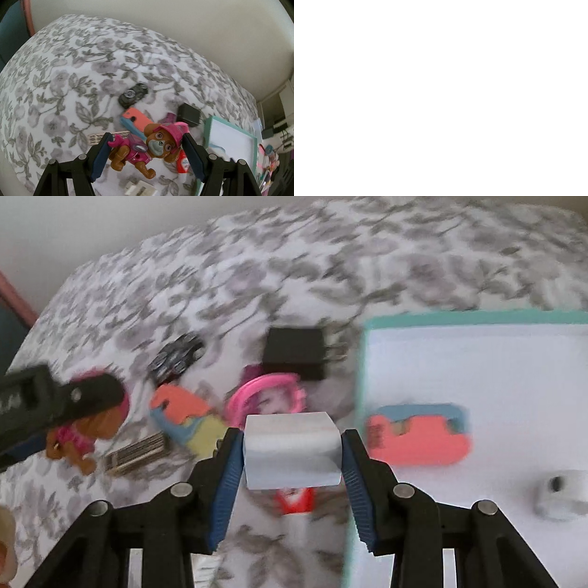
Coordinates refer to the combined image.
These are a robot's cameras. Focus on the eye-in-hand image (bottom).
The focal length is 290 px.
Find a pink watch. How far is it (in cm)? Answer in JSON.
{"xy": [270, 398], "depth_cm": 24.6}
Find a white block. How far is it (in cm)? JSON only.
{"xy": [291, 449], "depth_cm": 11.7}
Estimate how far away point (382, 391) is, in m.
0.21
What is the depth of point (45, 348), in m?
0.47
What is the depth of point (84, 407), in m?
0.11
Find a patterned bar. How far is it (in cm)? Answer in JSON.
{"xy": [136, 454], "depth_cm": 23.2}
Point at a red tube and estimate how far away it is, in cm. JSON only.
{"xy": [296, 498], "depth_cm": 17.4}
